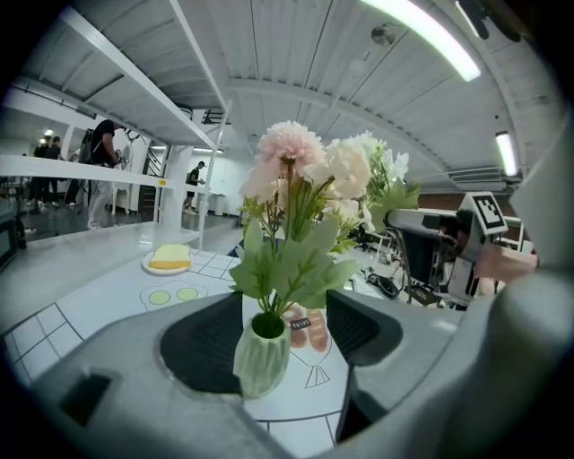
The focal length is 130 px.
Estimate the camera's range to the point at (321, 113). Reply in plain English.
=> 2.04 meters.
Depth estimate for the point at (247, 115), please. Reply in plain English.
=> The depth is 2.44 meters.
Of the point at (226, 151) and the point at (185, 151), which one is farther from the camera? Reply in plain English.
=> Farther: the point at (226, 151)
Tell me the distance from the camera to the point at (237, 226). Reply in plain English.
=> It's roughly 4.65 meters from the lens.
